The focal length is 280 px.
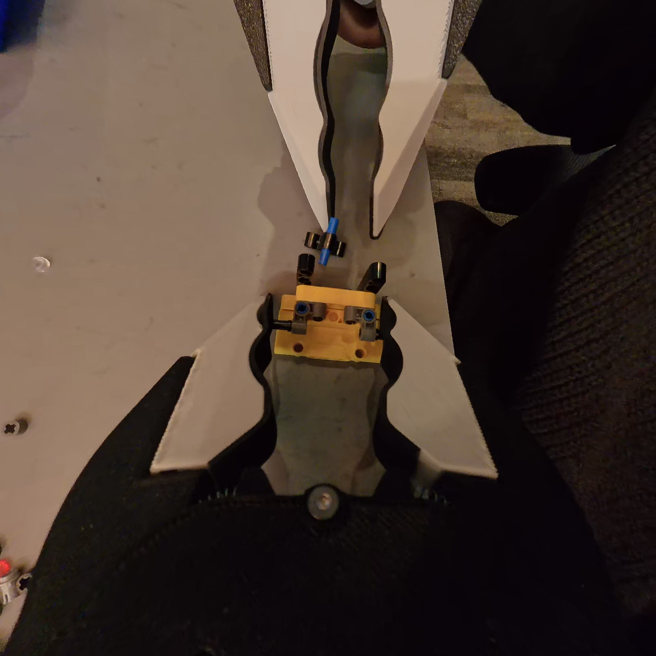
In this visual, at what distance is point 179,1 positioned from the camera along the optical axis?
0.194m

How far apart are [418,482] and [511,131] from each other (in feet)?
5.303

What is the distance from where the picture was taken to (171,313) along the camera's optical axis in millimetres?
146

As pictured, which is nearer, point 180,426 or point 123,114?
point 180,426

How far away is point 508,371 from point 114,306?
0.718 ft

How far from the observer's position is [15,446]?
125 mm

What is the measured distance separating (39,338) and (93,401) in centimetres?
4.3

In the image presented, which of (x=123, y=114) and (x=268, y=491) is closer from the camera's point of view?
(x=268, y=491)

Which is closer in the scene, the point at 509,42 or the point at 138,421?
the point at 138,421

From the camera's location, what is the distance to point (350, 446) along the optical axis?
14.0 cm

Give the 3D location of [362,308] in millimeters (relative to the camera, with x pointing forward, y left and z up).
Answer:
(133, -17, 9)

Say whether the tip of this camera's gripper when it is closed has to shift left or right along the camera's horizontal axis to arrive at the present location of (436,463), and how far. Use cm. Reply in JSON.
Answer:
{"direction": "right", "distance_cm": 2.5}

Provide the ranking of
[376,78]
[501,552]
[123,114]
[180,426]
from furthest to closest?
[376,78]
[123,114]
[180,426]
[501,552]

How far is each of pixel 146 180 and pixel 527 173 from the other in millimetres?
363

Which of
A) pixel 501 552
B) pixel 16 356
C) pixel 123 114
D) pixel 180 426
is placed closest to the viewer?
pixel 501 552

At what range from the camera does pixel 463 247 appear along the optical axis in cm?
28.9

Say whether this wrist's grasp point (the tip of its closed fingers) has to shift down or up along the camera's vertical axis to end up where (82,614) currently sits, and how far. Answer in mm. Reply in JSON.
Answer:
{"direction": "down", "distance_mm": 56}

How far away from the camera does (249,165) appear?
0.171 m

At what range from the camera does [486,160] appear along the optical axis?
0.313 m

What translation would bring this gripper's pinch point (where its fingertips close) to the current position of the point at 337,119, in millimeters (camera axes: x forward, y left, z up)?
(33, -7, 126)

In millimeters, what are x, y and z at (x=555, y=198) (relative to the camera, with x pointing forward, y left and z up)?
(190, -157, 89)

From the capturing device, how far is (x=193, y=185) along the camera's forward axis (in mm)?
164

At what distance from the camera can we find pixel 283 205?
0.167 meters

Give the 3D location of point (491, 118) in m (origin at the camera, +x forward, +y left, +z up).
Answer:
(1.189, -0.707, 0.907)

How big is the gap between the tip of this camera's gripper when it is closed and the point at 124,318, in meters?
0.106

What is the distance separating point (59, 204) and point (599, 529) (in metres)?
0.330

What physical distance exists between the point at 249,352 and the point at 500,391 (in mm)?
143
